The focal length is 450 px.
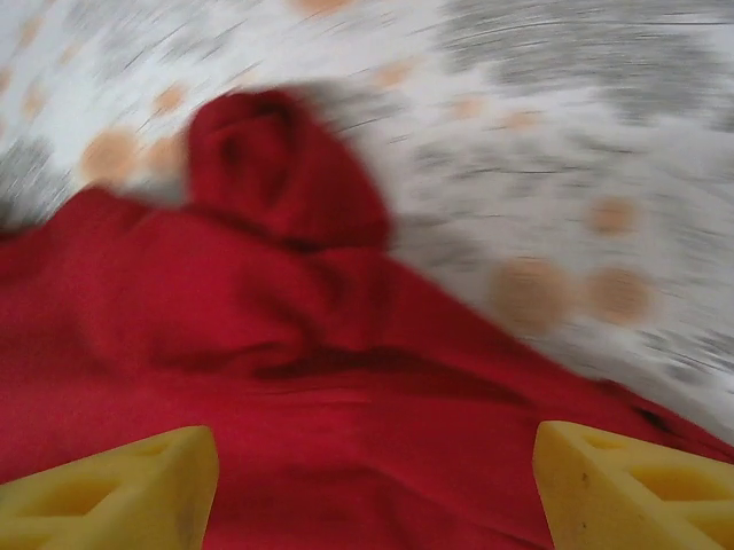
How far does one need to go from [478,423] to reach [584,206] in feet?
0.386

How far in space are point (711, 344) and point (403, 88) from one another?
0.196m

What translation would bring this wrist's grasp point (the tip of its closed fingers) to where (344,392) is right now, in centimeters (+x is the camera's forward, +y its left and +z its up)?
(8.6, 1.1, -1.2)

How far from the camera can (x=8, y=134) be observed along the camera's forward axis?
0.972 ft

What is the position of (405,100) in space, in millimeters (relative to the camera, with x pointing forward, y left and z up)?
(245, -19, 96)

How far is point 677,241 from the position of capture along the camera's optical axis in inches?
8.17

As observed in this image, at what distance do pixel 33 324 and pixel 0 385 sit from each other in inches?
1.19

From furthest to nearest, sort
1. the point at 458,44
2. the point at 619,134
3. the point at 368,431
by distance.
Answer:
the point at 458,44 → the point at 619,134 → the point at 368,431

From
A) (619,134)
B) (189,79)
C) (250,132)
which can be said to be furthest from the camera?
(189,79)

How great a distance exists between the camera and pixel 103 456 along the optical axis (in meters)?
0.077

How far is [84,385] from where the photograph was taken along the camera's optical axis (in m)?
0.194

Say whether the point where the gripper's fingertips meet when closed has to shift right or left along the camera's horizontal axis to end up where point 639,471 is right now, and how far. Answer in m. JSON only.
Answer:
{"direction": "right", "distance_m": 0.042}

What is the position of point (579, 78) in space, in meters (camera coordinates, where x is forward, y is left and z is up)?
(0.229, -0.108, 0.101)

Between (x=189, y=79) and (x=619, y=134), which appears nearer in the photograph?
(x=619, y=134)

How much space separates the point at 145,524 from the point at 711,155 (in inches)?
10.29

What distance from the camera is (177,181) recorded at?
26.5 cm

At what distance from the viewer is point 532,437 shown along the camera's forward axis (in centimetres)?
18.1

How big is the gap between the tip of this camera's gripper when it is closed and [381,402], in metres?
0.088

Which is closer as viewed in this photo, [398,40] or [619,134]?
[619,134]

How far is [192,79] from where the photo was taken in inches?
10.83

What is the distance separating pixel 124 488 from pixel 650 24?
11.39 inches

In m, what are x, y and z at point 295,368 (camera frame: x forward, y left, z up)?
(0.183, 0.031, -0.038)

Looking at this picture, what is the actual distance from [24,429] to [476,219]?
0.755 ft

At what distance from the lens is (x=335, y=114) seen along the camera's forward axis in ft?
0.827

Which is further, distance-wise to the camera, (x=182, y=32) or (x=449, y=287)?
(x=182, y=32)

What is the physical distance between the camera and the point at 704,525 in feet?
0.191

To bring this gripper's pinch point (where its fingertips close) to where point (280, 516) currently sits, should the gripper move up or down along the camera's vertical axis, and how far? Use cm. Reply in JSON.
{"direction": "down", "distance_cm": 6.1}
